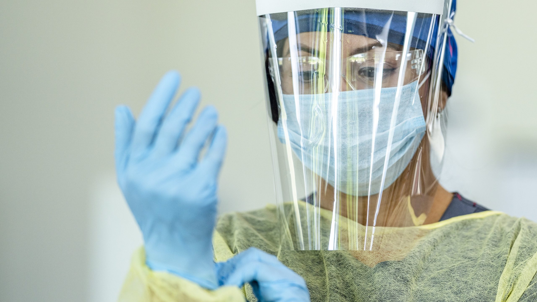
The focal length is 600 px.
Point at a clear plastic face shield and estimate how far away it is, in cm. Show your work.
Pixel: (353, 123)
Opposite edges: (349, 248), (357, 9)
Size in pixels = sqrt((357 - 349)^2 + (248 - 9)^2) = 239 px
True size ≈ 23.9 cm
Distance = focal length * true size / size in pixels = 600 * 23.9 / 239 = 60.0 cm
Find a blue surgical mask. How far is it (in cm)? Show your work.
Pixel: (354, 136)
Opposite edges: (277, 134), (422, 137)
Size in pixels = sqrt((422 - 277)^2 + (137 - 134)^2) = 145 px
True size ≈ 14.3 cm
Distance = focal length * true size / size in pixels = 600 * 14.3 / 145 = 59.2 cm
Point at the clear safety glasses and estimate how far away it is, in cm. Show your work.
Pixel: (350, 70)
Opposite edges: (273, 77), (424, 66)
Size in pixels = sqrt((424 - 273)^2 + (77 - 66)^2) = 151 px
True size ≈ 15.1 cm
Distance = focal length * true size / size in pixels = 600 * 15.1 / 151 = 60.0 cm
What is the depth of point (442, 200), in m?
0.74
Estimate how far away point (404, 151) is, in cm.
62.2
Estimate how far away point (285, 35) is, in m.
0.63
